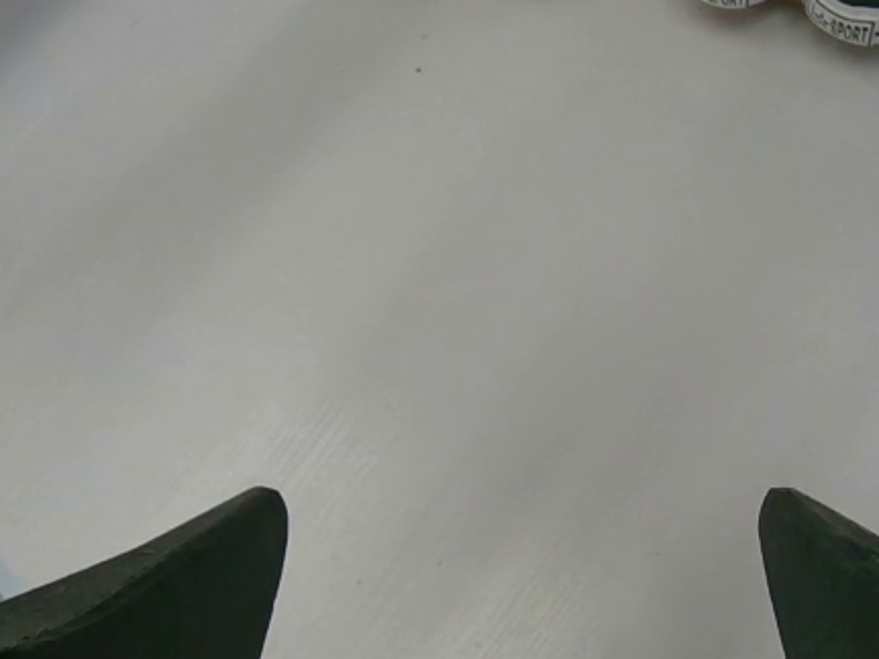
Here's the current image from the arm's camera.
Operator: How far is the rubber sole located at (x=855, y=25) beyond where the jaws currently end, along the gripper axis in meters? Round it. Answer in JSON.
Robot: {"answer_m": 0.28}
Operator: Lateral shift needed to align the end effector with the rubber sole located at (x=855, y=25) in meters? Round it. Answer in JSON. Positive means right.
Robot: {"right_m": 0.15}
